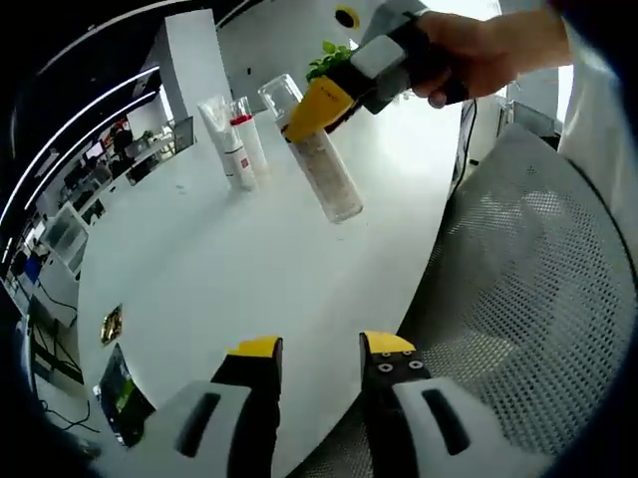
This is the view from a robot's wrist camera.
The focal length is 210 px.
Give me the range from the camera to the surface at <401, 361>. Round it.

~0.07 metres

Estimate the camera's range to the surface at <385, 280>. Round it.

~0.20 metres

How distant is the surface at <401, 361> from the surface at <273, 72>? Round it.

~3.29 metres

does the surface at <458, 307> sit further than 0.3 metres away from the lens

No

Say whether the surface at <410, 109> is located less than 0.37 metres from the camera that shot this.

No

